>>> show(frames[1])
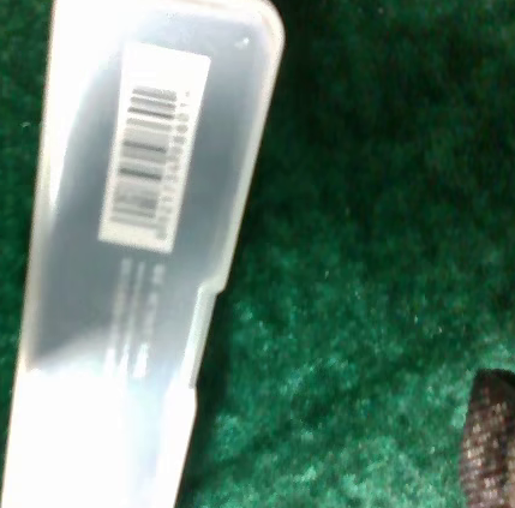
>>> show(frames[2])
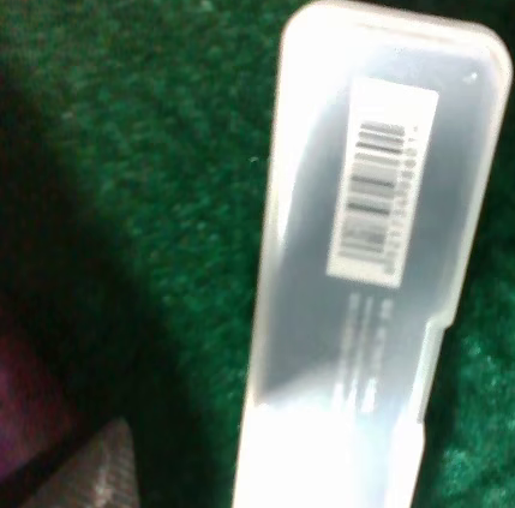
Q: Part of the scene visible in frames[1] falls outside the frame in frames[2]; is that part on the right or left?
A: right
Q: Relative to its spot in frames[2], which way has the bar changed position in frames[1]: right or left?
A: left
